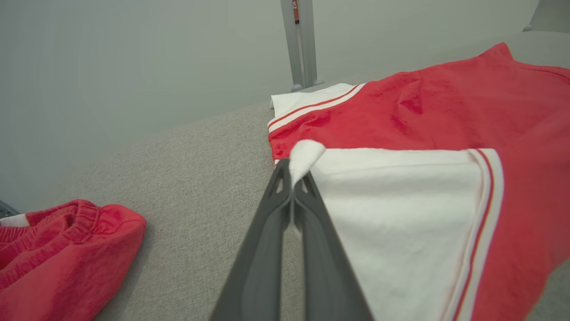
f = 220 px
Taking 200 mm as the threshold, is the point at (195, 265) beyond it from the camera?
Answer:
No
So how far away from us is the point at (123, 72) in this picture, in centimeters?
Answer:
Around 53 cm
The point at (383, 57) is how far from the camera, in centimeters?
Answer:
Around 71 cm
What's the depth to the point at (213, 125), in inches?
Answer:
Around 13 in
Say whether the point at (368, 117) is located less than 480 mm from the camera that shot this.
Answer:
Yes
